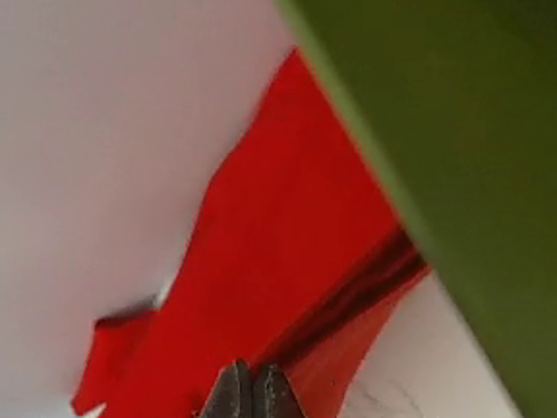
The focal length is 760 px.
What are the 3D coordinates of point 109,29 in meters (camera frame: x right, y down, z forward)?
(-0.073, -0.076, 0.332)

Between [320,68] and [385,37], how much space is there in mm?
20

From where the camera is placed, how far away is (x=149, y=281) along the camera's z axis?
1.900ft

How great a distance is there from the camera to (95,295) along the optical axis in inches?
21.81

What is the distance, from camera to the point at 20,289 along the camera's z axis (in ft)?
1.61

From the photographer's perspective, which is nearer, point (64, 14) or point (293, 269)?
point (64, 14)

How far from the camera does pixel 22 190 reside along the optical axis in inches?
15.73

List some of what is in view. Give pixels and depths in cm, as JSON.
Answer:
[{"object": "shirt", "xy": [269, 258], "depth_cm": 45.4}]

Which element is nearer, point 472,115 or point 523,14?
point 472,115

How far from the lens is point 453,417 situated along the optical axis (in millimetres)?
361

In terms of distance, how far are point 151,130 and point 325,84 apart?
273 mm

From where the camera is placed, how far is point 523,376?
12.6cm

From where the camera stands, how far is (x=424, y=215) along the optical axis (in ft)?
0.45

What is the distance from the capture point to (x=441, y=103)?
0.16 meters

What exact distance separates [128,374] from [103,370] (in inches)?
1.42

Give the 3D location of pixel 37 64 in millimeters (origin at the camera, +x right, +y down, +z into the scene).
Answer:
(-103, -61, 329)

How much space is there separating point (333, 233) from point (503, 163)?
0.833 feet

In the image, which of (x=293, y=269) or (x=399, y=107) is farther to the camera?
(x=293, y=269)
